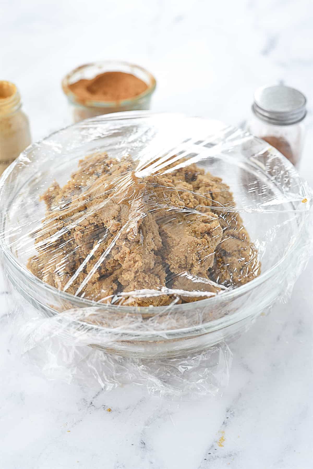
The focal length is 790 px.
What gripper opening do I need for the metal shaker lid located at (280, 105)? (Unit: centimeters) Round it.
5 cm.

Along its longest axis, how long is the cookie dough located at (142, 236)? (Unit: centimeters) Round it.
15 cm.

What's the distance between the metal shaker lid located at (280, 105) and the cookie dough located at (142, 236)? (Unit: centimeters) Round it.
22 cm.

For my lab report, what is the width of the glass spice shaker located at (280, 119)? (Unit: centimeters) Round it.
5 cm.

